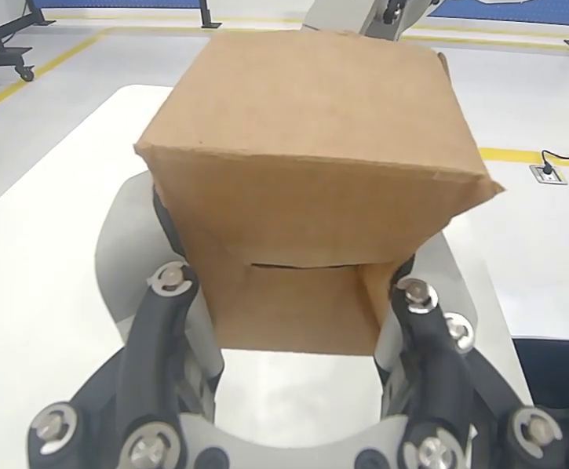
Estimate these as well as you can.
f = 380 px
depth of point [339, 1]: 0.146 meters
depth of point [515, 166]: 1.540 meters
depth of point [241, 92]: 0.093 meters
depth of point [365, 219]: 0.092 meters
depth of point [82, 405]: 0.080 meters
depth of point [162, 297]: 0.087 meters
